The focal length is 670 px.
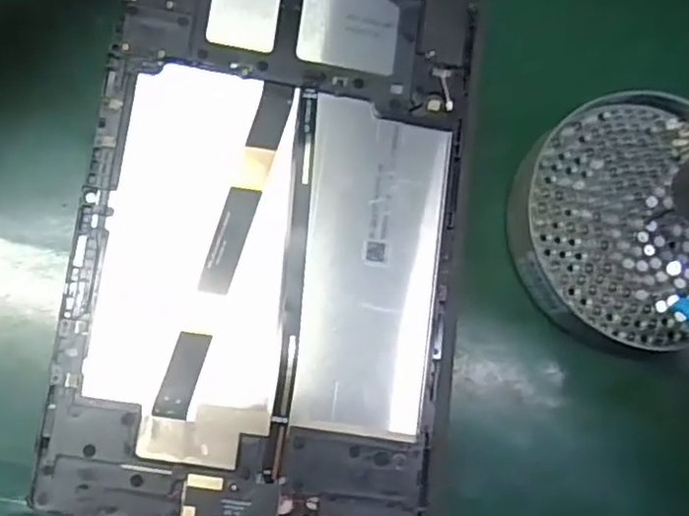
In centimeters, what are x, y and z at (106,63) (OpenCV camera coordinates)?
(-9.7, -7.8, 26.4)

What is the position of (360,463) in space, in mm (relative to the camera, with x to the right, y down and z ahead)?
(5, 80, 256)

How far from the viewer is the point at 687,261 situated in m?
0.329

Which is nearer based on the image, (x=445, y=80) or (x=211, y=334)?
(x=211, y=334)

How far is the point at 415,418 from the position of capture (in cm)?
26.4

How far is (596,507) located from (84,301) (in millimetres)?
243

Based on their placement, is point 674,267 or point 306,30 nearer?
point 306,30

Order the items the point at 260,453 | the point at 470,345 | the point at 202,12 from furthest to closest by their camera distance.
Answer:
the point at 470,345 > the point at 202,12 > the point at 260,453

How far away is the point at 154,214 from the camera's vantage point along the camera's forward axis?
0.851ft

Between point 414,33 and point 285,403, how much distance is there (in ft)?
0.542

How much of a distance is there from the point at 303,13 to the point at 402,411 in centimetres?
17.0

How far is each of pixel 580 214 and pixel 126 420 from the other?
0.216 m

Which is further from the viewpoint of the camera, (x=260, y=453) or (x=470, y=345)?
(x=470, y=345)

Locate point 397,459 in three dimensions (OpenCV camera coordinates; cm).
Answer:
(1.9, 7.9, 26.0)

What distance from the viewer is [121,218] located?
0.255 metres

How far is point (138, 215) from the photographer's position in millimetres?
258

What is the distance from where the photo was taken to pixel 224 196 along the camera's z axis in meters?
0.266

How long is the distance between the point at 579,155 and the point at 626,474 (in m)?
0.147

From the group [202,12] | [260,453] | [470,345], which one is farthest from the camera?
[470,345]

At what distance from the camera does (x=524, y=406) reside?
1.020 ft

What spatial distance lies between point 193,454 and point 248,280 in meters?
0.071

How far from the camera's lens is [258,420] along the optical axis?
24.9 centimetres

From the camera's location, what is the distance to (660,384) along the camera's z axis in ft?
1.081
